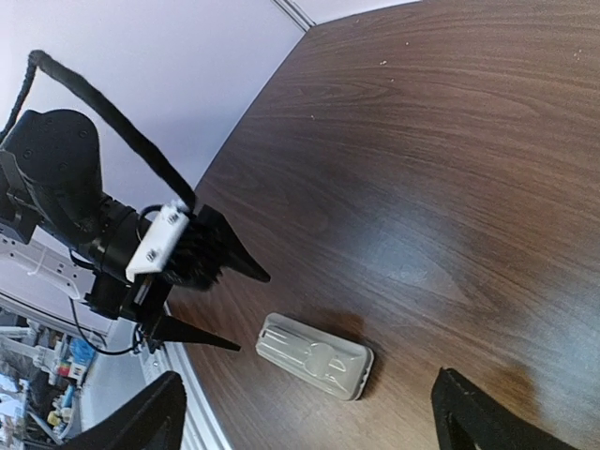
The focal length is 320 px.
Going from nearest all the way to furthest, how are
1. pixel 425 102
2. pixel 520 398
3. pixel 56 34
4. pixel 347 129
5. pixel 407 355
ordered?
pixel 520 398, pixel 407 355, pixel 425 102, pixel 347 129, pixel 56 34

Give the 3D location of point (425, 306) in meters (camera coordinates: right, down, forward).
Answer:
(0.097, 0.067, 0.238)

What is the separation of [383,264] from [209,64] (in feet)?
2.103

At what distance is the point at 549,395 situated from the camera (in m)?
0.143

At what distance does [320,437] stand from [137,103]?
2.298 ft

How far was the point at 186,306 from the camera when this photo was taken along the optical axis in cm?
49.0

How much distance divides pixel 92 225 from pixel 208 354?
263 millimetres

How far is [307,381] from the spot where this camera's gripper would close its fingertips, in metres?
0.189

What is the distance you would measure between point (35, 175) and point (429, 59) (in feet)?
1.424

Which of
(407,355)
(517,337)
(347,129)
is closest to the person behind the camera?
(517,337)

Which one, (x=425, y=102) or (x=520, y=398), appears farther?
(x=425, y=102)

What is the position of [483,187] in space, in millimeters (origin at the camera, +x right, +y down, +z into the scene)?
(154, -31, 245)

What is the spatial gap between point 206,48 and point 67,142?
0.629m

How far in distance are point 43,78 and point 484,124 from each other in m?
0.782

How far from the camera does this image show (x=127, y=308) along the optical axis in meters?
0.196

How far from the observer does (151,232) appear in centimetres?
18.6

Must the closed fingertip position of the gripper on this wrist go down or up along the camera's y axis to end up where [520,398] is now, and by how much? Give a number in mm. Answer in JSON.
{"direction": "down", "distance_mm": 62}

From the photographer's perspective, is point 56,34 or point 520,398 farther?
point 56,34

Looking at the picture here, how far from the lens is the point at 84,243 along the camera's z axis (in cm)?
20.3

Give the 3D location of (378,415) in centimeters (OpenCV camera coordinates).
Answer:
(5.9, 15.3, 21.7)

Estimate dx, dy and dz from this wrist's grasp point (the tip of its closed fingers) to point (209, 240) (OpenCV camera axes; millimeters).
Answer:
(-52, -45, 71)

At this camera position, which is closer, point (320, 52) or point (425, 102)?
point (425, 102)

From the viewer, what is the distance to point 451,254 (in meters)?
0.241

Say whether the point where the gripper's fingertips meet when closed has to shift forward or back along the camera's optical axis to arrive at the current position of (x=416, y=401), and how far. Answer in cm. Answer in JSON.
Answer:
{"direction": "forward", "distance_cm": 11.2}

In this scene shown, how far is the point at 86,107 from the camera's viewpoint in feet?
1.771

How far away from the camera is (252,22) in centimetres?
69.4

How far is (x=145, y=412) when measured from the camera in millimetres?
66
